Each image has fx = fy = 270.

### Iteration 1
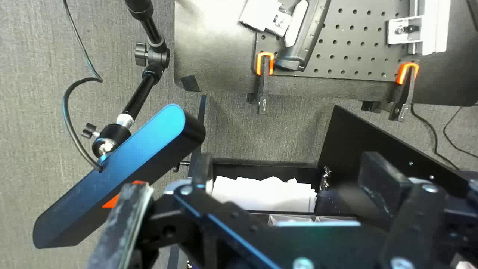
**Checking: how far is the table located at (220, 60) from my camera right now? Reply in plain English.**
Estimated at 478 mm.

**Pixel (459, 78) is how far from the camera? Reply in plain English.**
The camera is 493 mm from pixel (459, 78).


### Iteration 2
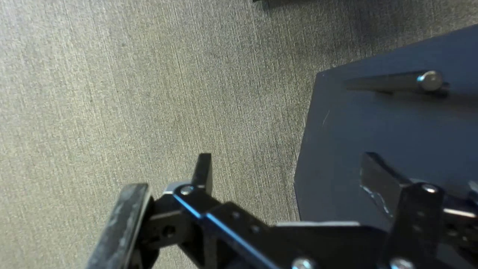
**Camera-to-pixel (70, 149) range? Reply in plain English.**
Approximately 1023 mm.

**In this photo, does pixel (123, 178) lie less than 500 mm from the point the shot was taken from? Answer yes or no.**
no

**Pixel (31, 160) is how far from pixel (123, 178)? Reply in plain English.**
383 mm or so.

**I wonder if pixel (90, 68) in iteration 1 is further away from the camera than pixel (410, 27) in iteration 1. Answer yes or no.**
yes

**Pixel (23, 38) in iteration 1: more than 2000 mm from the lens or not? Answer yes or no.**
no

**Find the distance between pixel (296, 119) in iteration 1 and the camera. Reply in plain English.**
It's about 1319 mm away.

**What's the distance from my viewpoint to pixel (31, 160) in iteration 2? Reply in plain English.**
Close to 1055 mm.

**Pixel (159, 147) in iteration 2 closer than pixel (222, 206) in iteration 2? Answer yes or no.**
no

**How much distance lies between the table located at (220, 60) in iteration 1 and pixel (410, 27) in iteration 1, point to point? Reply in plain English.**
It's about 309 mm.

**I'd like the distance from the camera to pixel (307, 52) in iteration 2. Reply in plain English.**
828 mm or so.

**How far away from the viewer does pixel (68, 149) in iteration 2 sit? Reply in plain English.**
It's 1024 mm away.

